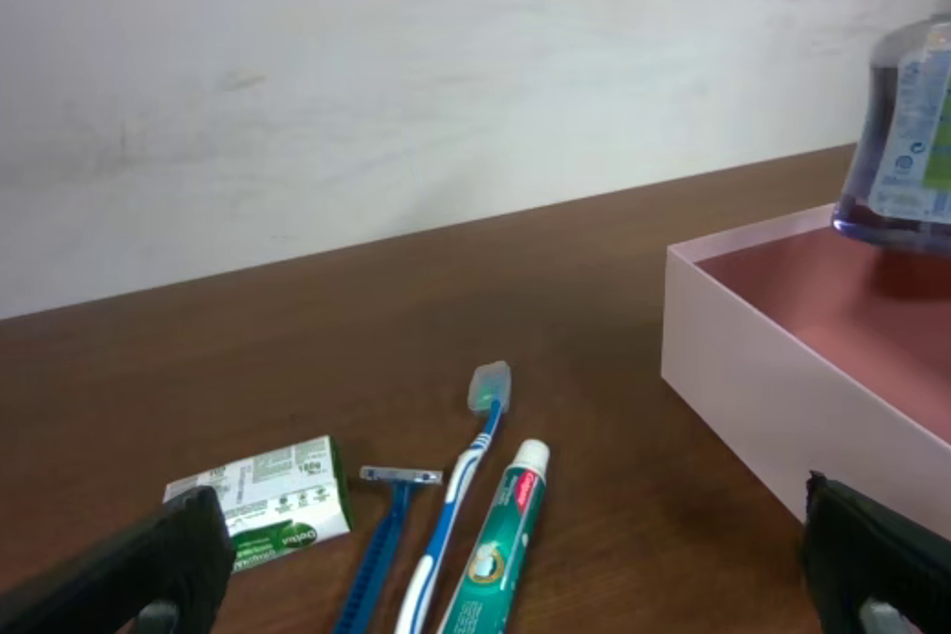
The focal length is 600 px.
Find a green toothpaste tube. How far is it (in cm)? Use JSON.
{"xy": [479, 607], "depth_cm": 24.4}
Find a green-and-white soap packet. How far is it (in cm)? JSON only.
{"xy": [281, 488], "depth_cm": 29.3}
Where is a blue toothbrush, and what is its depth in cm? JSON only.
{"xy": [491, 376], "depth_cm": 37.9}
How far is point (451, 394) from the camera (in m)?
0.39
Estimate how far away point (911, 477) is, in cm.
21.6
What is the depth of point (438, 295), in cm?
50.5
